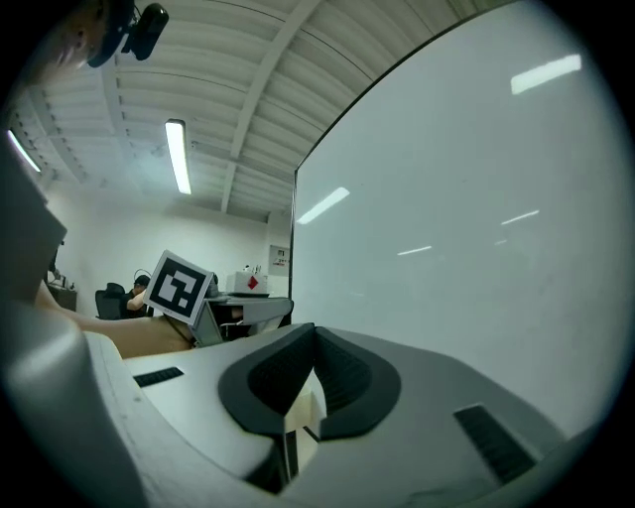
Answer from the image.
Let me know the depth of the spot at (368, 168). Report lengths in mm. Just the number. 239
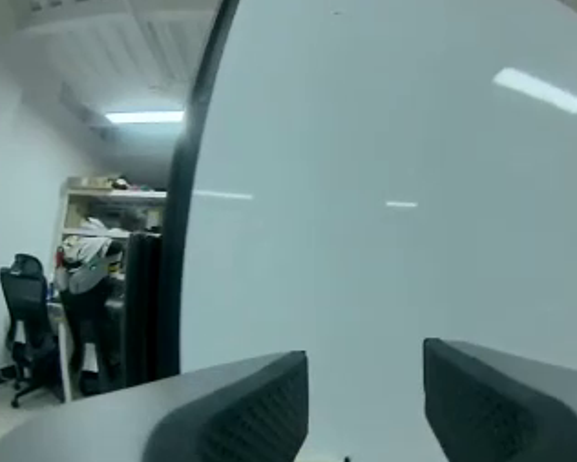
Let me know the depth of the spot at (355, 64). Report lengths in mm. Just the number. 223
